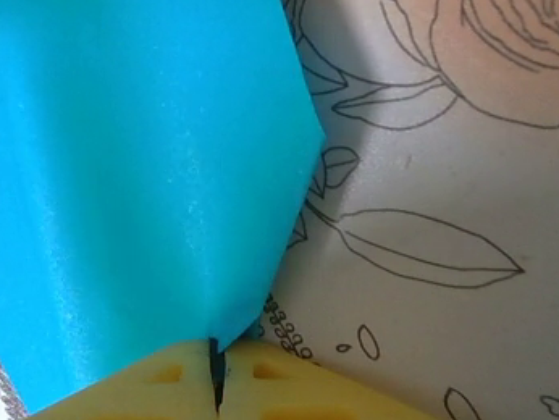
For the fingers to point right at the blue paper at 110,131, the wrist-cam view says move up.
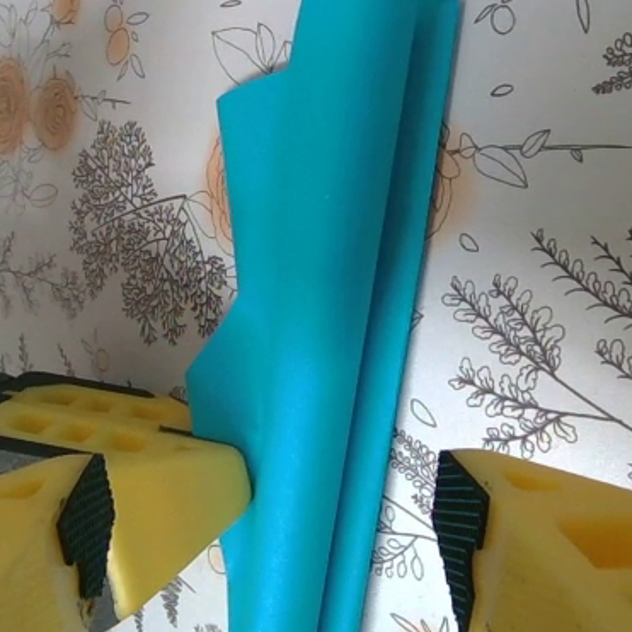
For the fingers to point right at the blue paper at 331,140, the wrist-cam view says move up.
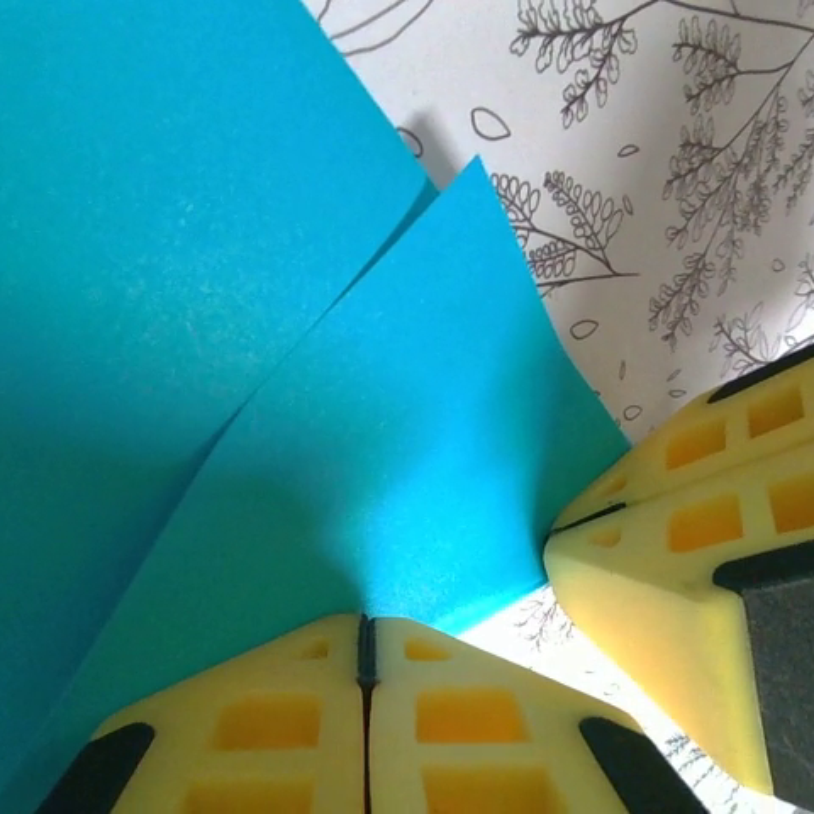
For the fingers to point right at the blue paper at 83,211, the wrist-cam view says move up.
